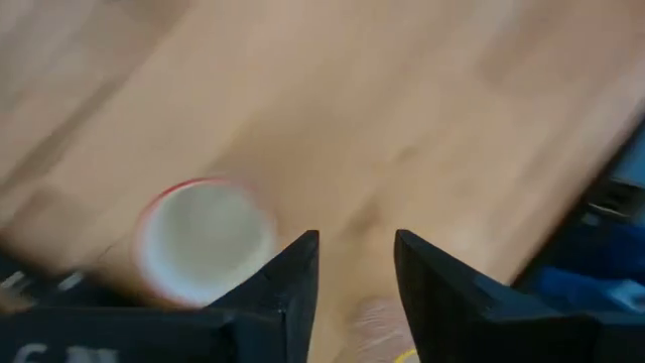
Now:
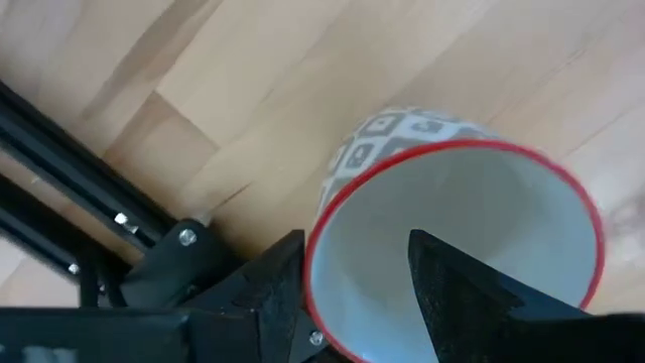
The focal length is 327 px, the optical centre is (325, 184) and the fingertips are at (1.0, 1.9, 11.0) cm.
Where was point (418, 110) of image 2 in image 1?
[221, 180]
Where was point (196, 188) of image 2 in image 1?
[75, 250]
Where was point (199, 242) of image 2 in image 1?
[78, 286]
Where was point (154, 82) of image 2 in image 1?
[44, 176]
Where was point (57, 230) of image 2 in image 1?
out of view
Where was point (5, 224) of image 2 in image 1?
out of view
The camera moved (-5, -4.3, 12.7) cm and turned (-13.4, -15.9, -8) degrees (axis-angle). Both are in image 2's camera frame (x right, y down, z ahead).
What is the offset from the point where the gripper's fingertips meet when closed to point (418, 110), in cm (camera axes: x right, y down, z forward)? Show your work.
Same point in image 1: (221, 180)
Lens distortion: small
With the camera's turn undone = (221, 180) rotated by (13.4, 15.9, 8) degrees = (320, 95)
Parallax in x = 320 - 418 = -98 px
Pixels from centre = 320 - 325 = -5 px
Depth = (focal length · move right - pixels from centre · move ahead) / parallax = (327 · (-5) - (-5) · 12.7) / (-98) = (-1635 - (-63.5)) / (-98) = -1571.5 / (-98) = 16.0 cm
Right of the camera = (x - centre x) · depth / focal length = (418 - 325) · 16.0 / 327 = 4.6 cm
Down from the camera = (y - centre y) · depth / focal length = (110 - 184) · 16.0 / 327 = -3.6 cm
Offset = (right, down, depth) - fingertips = (4.6, -3.6, 16.0) - (1.0, 1.9, 11.0) = (3.6, -5.5, 5.0) cm
Between the fingers? no
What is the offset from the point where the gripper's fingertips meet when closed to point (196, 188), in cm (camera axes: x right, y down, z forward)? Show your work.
Same point in image 1: (75, 250)
Lens distortion: small
With the camera's turn undone = (75, 250) rotated by (13.4, 15.9, 8) degrees = (197, 144)
Parallax in y = 144 - 188 = -44 px
Pixels from centre = 144 - 184 = -40 px
Depth = (focal length · move down - pixels from centre · move ahead) / parallax = (327 · (-4.3) - (-40) · 12.7) / (-44) = (-1406.1 - (-508)) / (-44) = -898.1 / (-44) = 20.4 cm
Right of the camera = (x - centre x) · depth / focal length = (196 - 325) · 20.4 / 327 = -8.0 cm
Down from the camera = (y - centre y) · depth / focal length = (188 - 184) · 20.4 / 327 = 0.2 cm
Offset = (right, down, depth) - fingertips = (-8.0, 0.2, 20.4) - (1.0, 1.9, 11.0) = (-9.0, -1.7, 9.4) cm
Between the fingers? no
